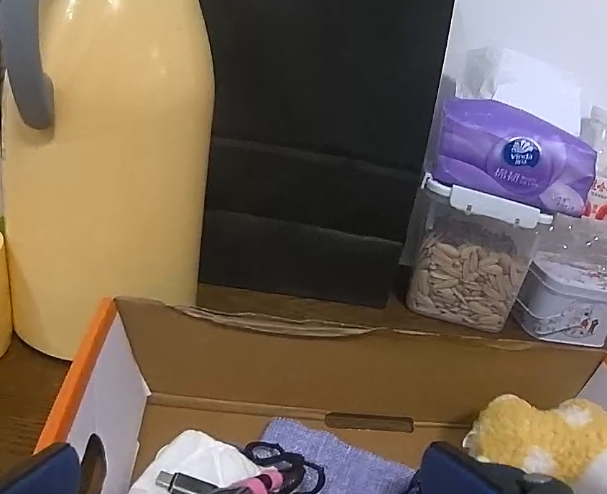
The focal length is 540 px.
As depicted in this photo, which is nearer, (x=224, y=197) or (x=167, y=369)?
(x=167, y=369)

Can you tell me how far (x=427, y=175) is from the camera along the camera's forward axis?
1.449 feet

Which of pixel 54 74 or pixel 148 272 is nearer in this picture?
pixel 54 74

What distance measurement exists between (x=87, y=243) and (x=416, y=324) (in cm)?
29.0

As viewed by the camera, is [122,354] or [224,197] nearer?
[122,354]

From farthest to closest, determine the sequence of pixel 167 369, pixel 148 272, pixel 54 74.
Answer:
pixel 148 272
pixel 167 369
pixel 54 74

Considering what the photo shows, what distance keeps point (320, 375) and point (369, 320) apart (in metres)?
0.159

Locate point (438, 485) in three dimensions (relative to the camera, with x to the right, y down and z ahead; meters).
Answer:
(0.035, 0.059, 0.122)

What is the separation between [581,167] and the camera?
39.7 centimetres

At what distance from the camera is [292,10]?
39.3 centimetres

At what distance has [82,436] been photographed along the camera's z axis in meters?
0.198

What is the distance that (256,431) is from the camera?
11.70 inches

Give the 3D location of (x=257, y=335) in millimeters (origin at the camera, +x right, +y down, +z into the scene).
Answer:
(-25, 49, 294)

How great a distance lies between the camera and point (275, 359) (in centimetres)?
30.1

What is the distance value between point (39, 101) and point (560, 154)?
37.5 cm

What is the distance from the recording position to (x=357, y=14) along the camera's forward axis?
390 mm

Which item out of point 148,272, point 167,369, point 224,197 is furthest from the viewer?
point 224,197

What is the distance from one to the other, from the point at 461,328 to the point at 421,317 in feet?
0.127

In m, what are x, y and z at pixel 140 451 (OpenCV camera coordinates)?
(-0.087, 0.109, 0.264)

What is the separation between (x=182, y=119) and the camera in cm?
30.6

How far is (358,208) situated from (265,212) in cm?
7.8

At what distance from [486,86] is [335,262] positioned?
0.214m

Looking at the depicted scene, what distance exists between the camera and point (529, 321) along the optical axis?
1.585ft
